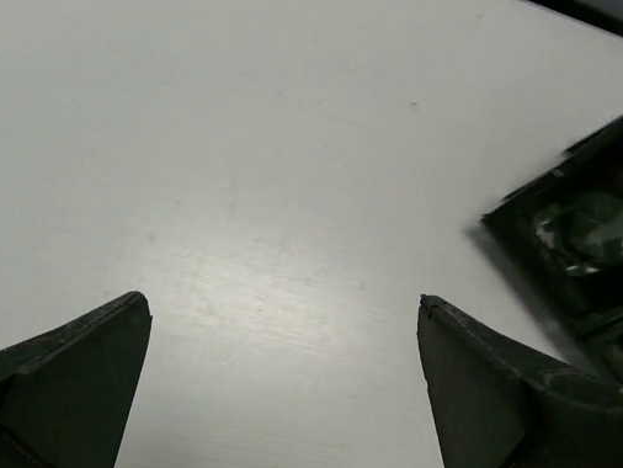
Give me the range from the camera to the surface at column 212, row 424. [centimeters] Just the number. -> 33.1
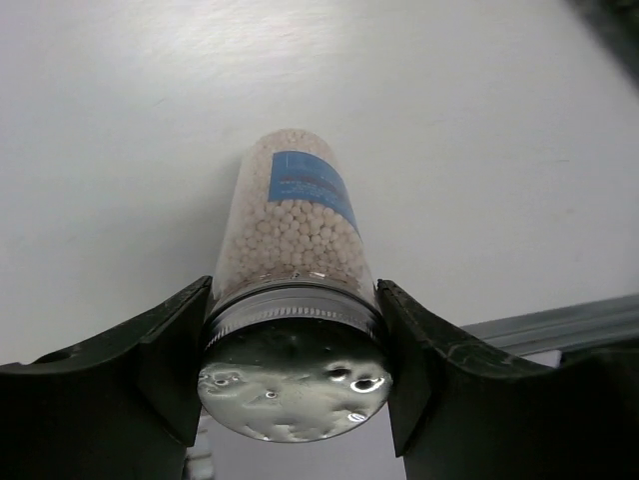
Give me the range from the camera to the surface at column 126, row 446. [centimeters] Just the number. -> 7.6
